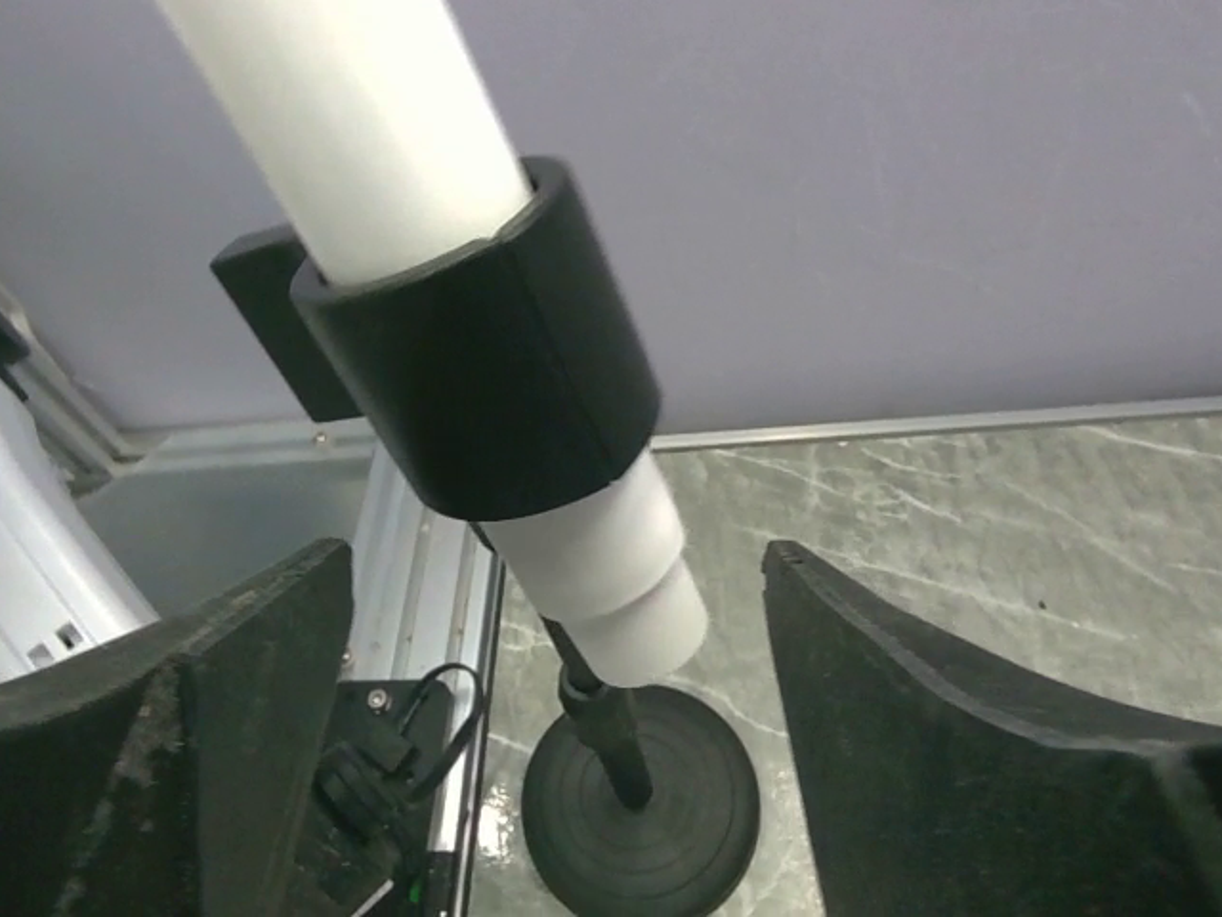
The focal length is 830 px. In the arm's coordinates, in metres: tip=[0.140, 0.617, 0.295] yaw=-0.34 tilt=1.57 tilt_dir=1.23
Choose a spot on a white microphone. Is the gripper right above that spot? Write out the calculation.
White microphone: pixel (354, 117)
Going straight down, the gripper lands at: (554, 558)
Error right in the picture ≈ -0.011 m
Error up in the picture ≈ 0.012 m
Picture right, in the arm's axes = (cos(yaw), sin(yaw)) = (cos(-0.34), sin(-0.34)) = (0.943, -0.333)
Picture up, in the arm's axes = (-sin(yaw), cos(yaw)) = (0.333, 0.943)
Move = error right × picture right + error up × picture up = -0.011 × (0.943, -0.333) + 0.012 × (0.333, 0.943) = (-0.006, 0.015) m
Goal = tip + move = (0.140, 0.617) + (-0.006, 0.015) = (0.134, 0.632) m
Length of the move = √((-0.006)² + 0.015²) = 0.016 m
Lined up (within 0.02 m)? 0.016 < 0.02, so yes
